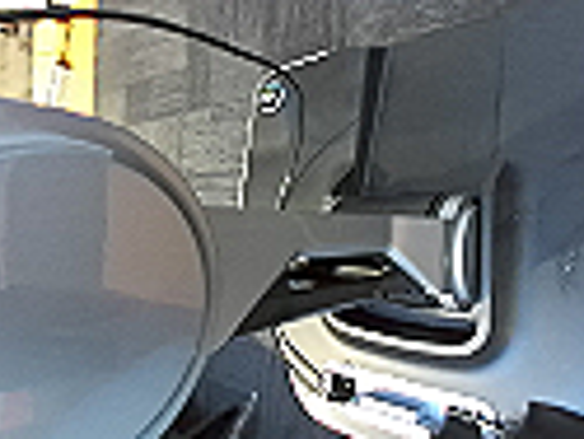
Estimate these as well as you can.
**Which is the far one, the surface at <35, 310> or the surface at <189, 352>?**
surface at <189, 352>

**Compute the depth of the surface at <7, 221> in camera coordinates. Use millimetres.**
130

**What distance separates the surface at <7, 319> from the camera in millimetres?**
134

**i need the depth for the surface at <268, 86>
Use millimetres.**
697

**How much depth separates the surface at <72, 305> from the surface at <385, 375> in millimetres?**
354

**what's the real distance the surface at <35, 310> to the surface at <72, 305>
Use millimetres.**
11

